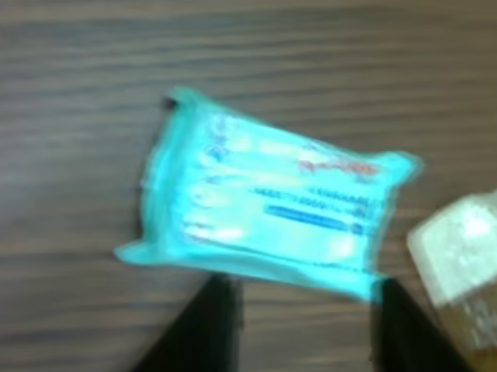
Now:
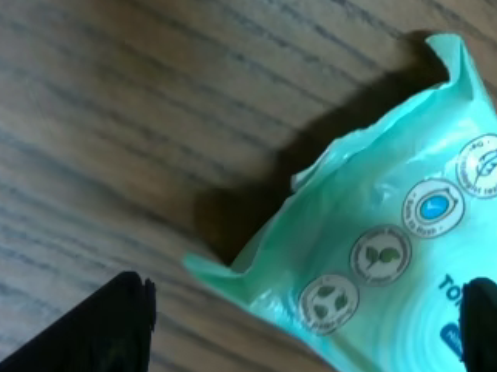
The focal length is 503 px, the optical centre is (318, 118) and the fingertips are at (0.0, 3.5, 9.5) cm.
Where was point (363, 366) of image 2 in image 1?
[238, 249]
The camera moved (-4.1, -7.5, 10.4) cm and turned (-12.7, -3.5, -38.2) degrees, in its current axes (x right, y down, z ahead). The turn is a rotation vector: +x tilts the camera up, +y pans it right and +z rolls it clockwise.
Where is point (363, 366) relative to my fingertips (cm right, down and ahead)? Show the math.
In image 1: (238, 249)
Lens distortion: small
With the camera's turn undone = (238, 249) rotated by (12.7, 3.5, 38.2) degrees = (242, 77)
Disparity in y = 77 − 366 = -289 px
Pixels from centre = 77 − 118 = -41 px
Depth = (focal length × move down − pixels from centre × move ahead) / disparity = (503 × (-7.5) − (-41) × 10.4) / (-289) = (-3772.5 − (-426.4)) / (-289) = -3346.1 / (-289) = 11.6 cm
Right of the camera = (x − centre x) × depth / focal length = (363 − 318) × 11.6 / 503 = 1.0 cm
Down from the camera = (y − centre y) × depth / focal length = (366 − 118) × 11.6 / 503 = 5.7 cm
From the fingertips = (right, down, depth) − fingertips = (1.0, 5.7, 11.6) − (0.0, 3.5, 9.5) = (1.0, 2.2, 2.1) cm
If I closed now, would that point be between the fingertips? no
